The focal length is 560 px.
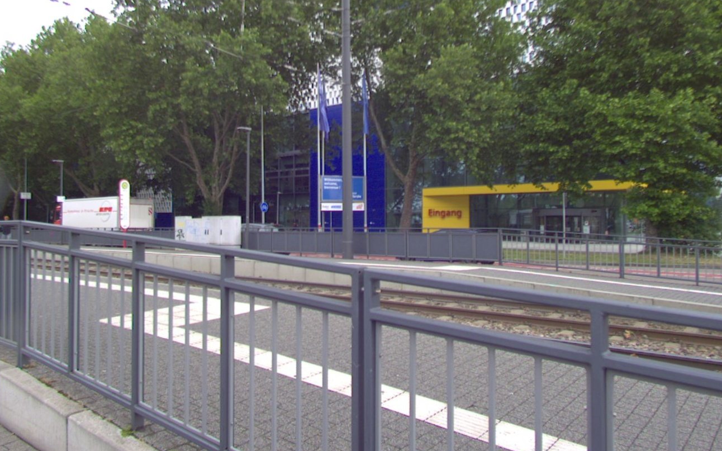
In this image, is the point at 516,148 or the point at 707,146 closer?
the point at 707,146

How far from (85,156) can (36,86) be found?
7.84 meters

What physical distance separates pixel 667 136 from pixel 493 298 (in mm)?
20244

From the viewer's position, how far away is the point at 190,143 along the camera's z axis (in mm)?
41684

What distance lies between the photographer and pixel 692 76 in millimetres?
26555

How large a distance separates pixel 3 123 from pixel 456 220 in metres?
41.7

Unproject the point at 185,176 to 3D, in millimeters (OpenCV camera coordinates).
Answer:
(-15316, -4136, 47261)

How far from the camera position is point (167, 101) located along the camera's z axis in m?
34.4

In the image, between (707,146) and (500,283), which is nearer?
(500,283)

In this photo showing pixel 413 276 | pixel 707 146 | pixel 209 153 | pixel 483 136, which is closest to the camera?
pixel 413 276

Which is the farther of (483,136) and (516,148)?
(516,148)

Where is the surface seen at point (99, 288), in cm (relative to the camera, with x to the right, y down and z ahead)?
(-357, 84, 733)

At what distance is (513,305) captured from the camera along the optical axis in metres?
10.6

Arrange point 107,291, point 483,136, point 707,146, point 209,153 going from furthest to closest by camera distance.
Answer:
point 209,153 → point 483,136 → point 707,146 → point 107,291

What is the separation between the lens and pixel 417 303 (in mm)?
11558

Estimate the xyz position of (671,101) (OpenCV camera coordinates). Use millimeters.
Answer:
(13869, -5408, 26294)

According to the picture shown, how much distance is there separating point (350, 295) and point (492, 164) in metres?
24.0

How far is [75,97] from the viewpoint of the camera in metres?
37.0

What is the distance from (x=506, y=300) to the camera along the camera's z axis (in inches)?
421

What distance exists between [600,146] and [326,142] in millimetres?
16538

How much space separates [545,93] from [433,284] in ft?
68.1

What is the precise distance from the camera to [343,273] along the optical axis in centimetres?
1394

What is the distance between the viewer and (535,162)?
32578mm
